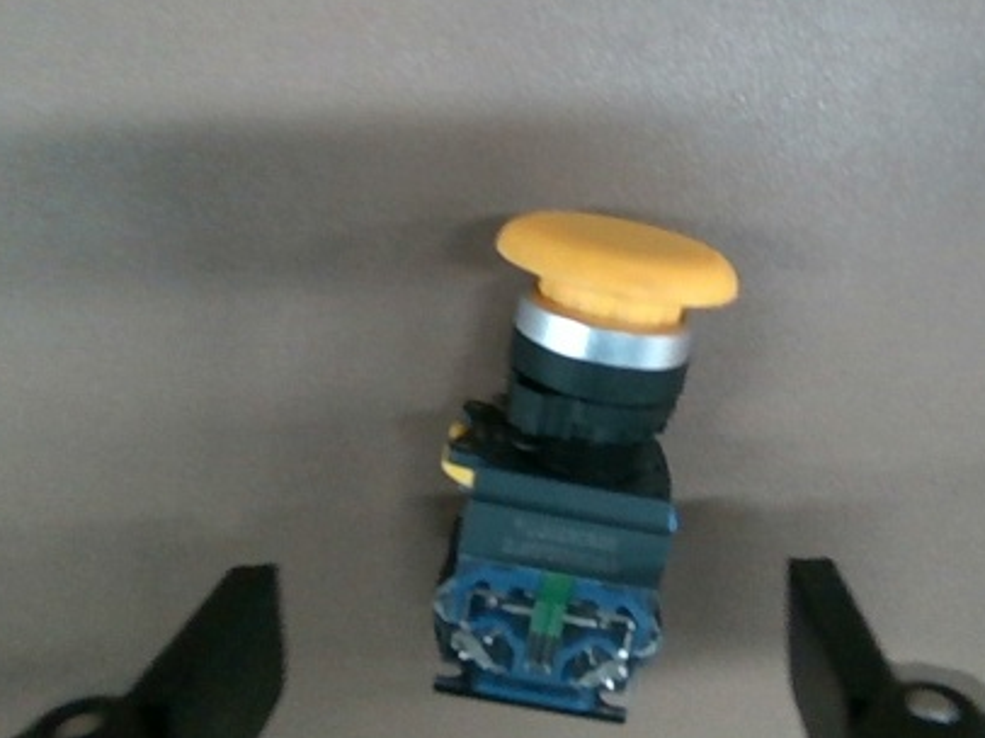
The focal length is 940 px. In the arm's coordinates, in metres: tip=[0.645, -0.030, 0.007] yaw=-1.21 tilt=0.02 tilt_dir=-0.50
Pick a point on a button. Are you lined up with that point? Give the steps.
Button: pixel (571, 460)
Going straight down, the gripper lands at: (533, 586)
Gap right in the image ≈ 0.007 m
Gap up in the image ≈ 0.027 m
Image right, in the arm's axes = (cos(yaw), sin(yaw)) = (cos(-1.21), sin(-1.21)) = (0.353, -0.936)
Image up, in the arm's axes = (-sin(yaw), cos(yaw)) = (0.936, 0.353)
Move = gap right · image right + gap up · image up = 0.007 · (0.353, -0.936) + 0.027 · (0.936, 0.353) = (0.028, 0.003) m
Target = tip + move = (0.645, -0.030) + (0.028, 0.003) = (0.673, -0.027) m
Distance to move = √(0.028² + 0.003²) = 0.028 m
Lined up (within 0.02 m)? 0.028 ≥ 0.02, so no
